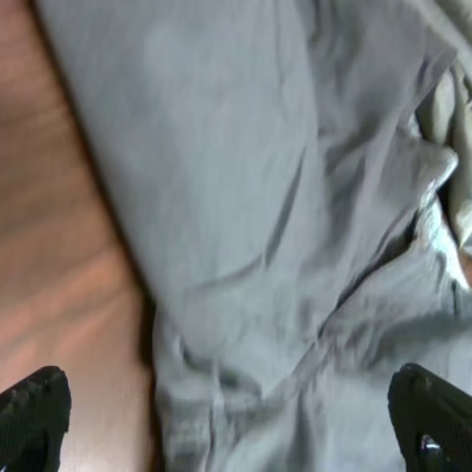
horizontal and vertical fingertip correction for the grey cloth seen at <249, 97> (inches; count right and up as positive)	(+0.3, +1.7)
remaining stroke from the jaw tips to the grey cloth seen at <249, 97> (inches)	5.4
